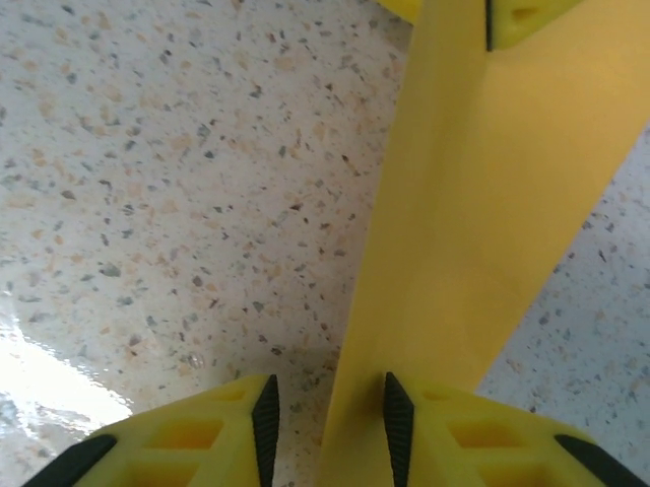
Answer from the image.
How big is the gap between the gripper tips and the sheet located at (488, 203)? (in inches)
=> 2.8 inches
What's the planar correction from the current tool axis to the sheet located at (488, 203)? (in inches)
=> right by 1.8 inches and up by 1.3 inches
